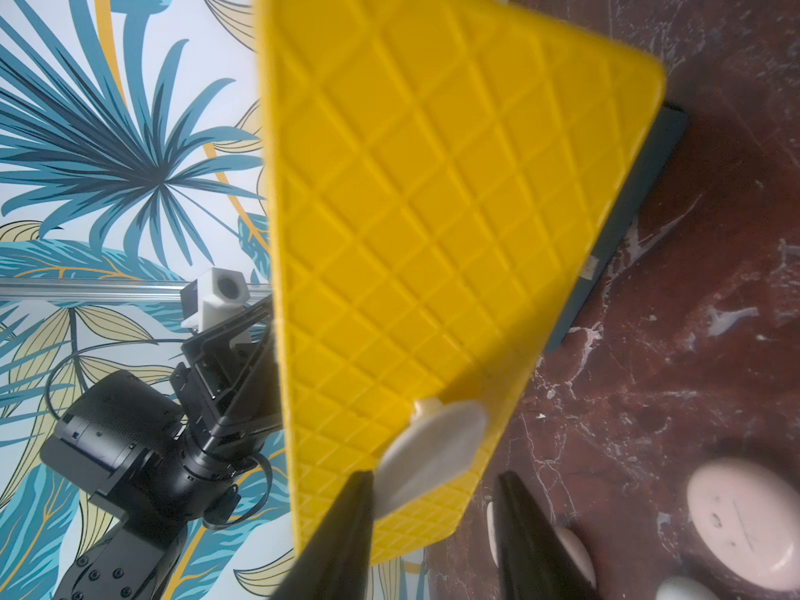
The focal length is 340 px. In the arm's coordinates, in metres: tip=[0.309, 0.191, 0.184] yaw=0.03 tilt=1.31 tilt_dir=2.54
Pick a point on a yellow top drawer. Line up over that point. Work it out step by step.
Yellow top drawer: pixel (428, 208)
Spot straight below the gripper: (433, 487)
Offset right in the image ≈ 0.038 m
Offset up in the image ≈ 0.061 m
Image right, in the arm's axes = (cos(yaw), sin(yaw)) = (cos(0.03), sin(0.03)) = (1.000, 0.030)
Image up, in the arm's axes = (-sin(yaw), cos(yaw)) = (-0.030, 1.000)
Move = offset right * image right + offset up * image up = 0.038 * (1.000, 0.030) + 0.061 * (-0.030, 1.000) = (0.036, 0.062) m
Goal = tip + move = (0.309, 0.191) + (0.036, 0.062) = (0.345, 0.253) m
Distance to move = sqrt(0.036^2 + 0.062^2) = 0.072 m
Already lined up (within 0.02 m)? 0.072 >= 0.02, so no
